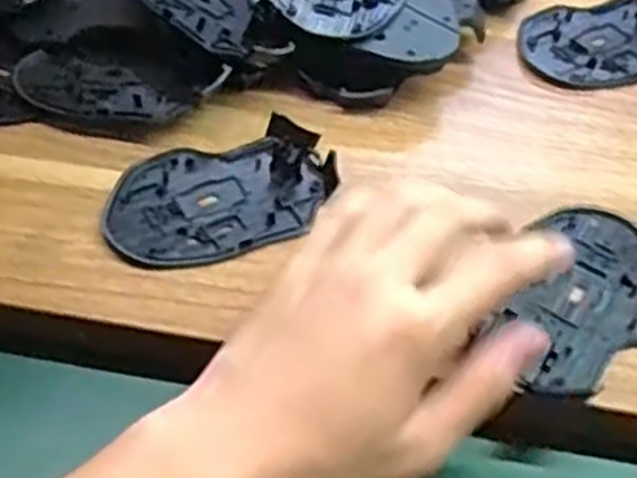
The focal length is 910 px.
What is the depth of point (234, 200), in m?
0.442
